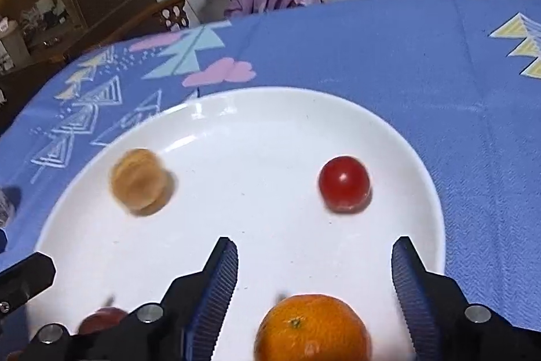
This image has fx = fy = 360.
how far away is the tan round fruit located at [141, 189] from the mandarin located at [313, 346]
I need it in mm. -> 157 millimeters.
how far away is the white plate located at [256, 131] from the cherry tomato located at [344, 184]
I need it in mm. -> 100 millimeters.
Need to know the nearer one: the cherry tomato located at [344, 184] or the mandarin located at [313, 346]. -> The mandarin.
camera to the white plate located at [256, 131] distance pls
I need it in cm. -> 26.8 centimeters.
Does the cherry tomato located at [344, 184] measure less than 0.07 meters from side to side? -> Yes.
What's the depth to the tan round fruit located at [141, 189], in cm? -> 21.5 centimeters.
